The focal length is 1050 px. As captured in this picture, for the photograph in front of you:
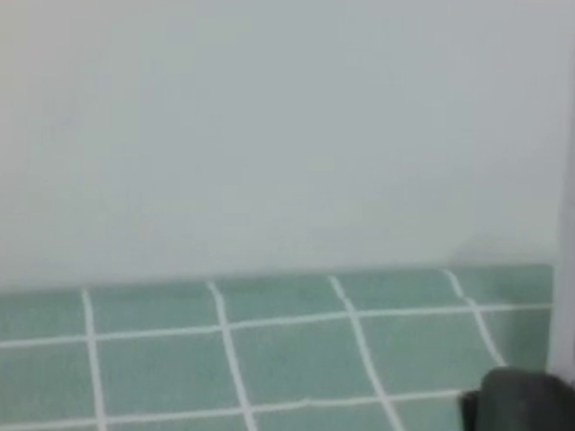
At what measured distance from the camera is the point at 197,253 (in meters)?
0.385

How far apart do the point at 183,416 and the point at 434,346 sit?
0.308 feet

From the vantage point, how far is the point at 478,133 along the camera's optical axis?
38.4 centimetres

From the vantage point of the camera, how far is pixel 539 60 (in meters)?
0.373

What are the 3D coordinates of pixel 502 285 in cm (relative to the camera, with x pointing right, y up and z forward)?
(8.1, -2.6, 40.7)

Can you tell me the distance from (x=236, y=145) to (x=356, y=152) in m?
0.044

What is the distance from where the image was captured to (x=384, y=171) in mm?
384

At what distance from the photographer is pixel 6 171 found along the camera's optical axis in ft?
1.143

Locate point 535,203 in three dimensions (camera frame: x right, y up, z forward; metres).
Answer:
(0.093, 0.005, 0.408)

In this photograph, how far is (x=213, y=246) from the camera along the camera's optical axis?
38.5 centimetres

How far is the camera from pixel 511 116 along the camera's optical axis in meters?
0.383

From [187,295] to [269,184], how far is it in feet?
0.168

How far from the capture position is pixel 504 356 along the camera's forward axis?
368mm

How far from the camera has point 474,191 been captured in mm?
398

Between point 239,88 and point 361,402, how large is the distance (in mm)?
110

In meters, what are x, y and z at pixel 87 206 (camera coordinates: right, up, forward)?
(-0.069, 0.003, 0.363)

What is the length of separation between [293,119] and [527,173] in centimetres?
9.5

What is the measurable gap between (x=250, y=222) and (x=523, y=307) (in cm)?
10.5
